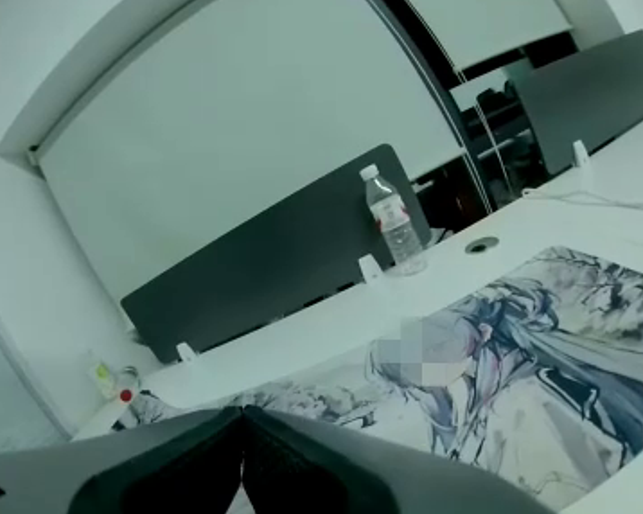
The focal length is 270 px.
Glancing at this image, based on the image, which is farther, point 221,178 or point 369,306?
point 221,178

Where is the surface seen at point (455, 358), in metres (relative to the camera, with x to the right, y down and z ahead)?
(0.160, 0.114, 0.305)

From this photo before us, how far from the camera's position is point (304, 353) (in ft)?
1.523

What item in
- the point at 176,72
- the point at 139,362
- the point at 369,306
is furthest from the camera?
the point at 139,362

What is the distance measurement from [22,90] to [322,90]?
3.247 feet

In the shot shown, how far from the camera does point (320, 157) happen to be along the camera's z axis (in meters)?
0.747

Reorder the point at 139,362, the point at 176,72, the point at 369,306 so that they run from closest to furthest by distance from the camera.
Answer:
the point at 369,306 → the point at 176,72 → the point at 139,362

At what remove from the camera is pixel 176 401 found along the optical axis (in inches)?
18.22

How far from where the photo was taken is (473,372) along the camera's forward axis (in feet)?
0.894

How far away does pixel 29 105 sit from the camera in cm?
49.6

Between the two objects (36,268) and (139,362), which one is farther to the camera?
(139,362)

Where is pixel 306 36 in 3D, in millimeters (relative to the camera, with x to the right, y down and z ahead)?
(-9, -635, 679)

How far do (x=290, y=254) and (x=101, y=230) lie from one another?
695 millimetres

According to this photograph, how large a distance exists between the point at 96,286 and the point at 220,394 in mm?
748

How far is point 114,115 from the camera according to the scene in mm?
662

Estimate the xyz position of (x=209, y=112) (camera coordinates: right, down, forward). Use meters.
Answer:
(-0.307, -0.432, 0.695)

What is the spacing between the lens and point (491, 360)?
27.6 centimetres

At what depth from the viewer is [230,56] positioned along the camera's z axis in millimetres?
668

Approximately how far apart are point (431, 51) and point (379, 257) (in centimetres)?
73.2

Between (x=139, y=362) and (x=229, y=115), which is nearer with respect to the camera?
(x=229, y=115)

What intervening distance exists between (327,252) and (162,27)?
0.883 meters

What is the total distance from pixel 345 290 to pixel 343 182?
246 millimetres

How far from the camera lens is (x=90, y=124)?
0.656 metres
